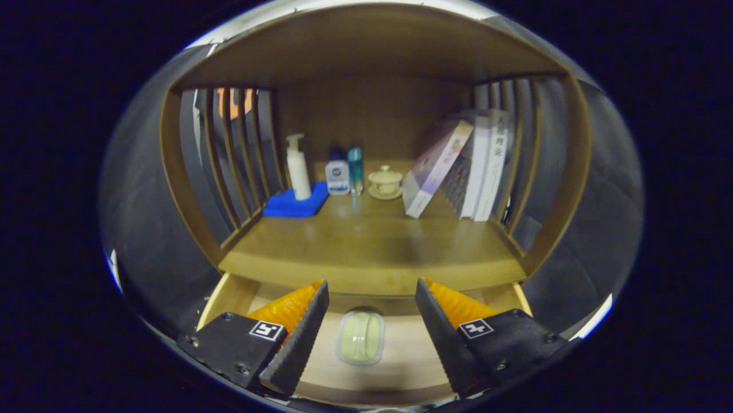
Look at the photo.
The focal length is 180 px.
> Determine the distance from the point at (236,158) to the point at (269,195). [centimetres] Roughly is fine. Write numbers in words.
sixteen centimetres
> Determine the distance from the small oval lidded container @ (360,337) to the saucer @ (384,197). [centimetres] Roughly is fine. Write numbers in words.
thirty-five centimetres
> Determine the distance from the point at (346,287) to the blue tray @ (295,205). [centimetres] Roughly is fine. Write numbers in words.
twenty-five centimetres
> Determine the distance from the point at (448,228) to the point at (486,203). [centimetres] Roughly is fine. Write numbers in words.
eleven centimetres
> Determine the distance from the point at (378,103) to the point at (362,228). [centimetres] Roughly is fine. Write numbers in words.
thirty-four centimetres
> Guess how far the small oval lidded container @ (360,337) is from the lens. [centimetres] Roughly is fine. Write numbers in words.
twenty-two centimetres
